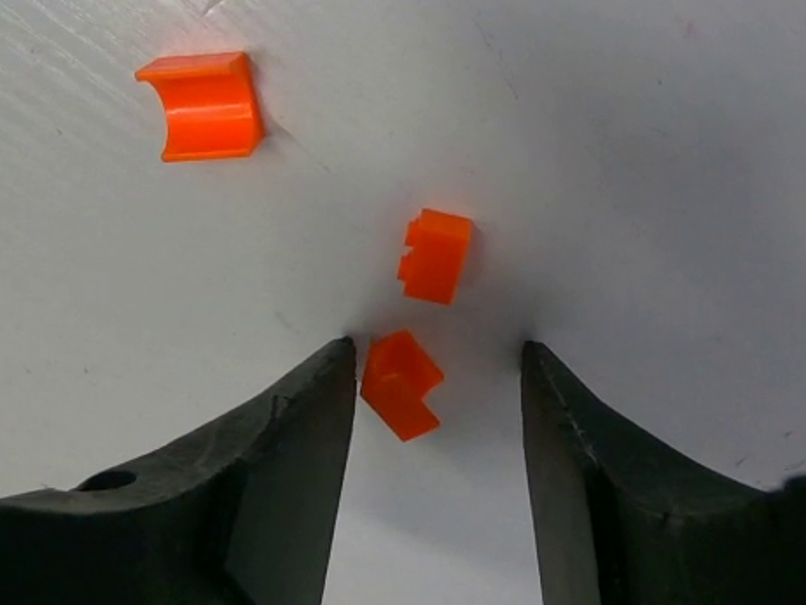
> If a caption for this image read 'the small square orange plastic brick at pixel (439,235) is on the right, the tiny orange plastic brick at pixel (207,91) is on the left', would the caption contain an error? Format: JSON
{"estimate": "no"}
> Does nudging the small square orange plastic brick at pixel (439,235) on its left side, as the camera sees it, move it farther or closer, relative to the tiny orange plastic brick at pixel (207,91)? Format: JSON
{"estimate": "farther"}
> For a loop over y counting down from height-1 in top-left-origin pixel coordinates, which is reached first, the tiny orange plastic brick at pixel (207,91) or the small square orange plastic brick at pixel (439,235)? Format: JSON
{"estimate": "the small square orange plastic brick"}
